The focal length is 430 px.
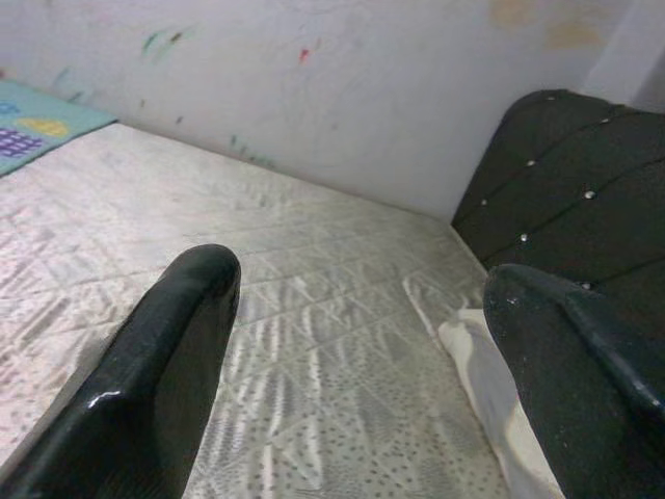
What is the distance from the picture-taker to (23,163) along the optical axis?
3.108ft

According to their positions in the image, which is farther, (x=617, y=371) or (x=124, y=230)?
(x=124, y=230)

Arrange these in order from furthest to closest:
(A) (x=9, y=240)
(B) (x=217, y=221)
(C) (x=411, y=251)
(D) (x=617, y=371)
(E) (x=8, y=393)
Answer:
(C) (x=411, y=251), (B) (x=217, y=221), (A) (x=9, y=240), (E) (x=8, y=393), (D) (x=617, y=371)

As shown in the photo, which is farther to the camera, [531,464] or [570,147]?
[570,147]

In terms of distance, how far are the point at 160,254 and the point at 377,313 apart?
1.527 feet

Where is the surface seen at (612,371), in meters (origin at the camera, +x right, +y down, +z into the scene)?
(0.040, 0.018, 0.063)

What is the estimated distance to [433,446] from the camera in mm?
653

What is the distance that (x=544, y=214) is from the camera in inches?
45.54

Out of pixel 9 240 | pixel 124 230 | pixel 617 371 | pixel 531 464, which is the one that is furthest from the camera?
pixel 124 230

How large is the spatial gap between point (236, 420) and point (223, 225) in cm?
55.9

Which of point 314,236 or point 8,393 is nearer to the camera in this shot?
point 8,393

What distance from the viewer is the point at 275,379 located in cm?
65.5

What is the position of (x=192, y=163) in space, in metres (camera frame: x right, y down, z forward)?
(-0.451, -0.258, 1.290)

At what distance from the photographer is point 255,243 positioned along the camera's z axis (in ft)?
3.272

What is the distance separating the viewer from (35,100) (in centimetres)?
126.0

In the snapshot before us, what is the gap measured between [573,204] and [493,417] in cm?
65.7

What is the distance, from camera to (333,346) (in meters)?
0.774

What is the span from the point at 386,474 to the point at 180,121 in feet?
4.153

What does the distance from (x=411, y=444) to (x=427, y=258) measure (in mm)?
715

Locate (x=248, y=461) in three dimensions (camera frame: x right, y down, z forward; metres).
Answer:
(-0.114, 0.265, 0.524)

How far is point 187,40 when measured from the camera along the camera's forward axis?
1314 mm

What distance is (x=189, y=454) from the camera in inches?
3.04

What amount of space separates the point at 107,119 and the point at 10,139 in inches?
13.96
